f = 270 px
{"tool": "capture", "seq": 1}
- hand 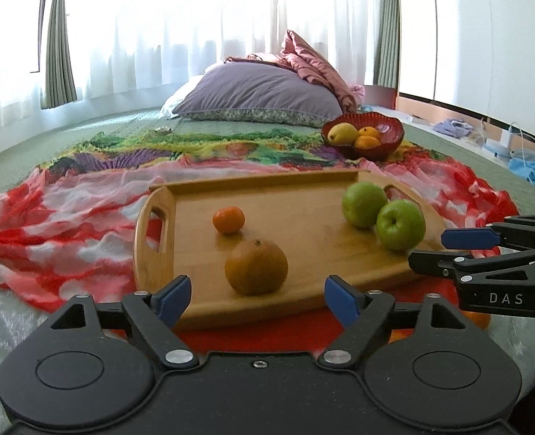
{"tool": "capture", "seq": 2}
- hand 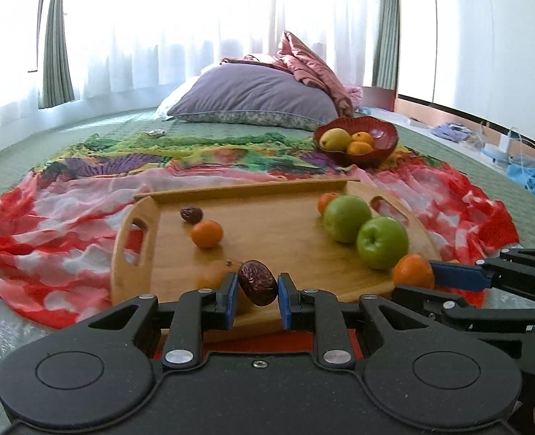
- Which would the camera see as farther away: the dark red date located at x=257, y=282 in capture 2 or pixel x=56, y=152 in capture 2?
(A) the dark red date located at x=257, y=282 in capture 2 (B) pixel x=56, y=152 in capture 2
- B
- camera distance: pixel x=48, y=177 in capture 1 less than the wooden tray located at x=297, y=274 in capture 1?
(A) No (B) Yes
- A
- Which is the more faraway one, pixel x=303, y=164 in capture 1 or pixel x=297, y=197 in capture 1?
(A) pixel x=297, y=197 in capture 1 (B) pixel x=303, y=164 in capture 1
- B
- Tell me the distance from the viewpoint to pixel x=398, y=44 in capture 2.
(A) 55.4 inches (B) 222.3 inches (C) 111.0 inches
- A
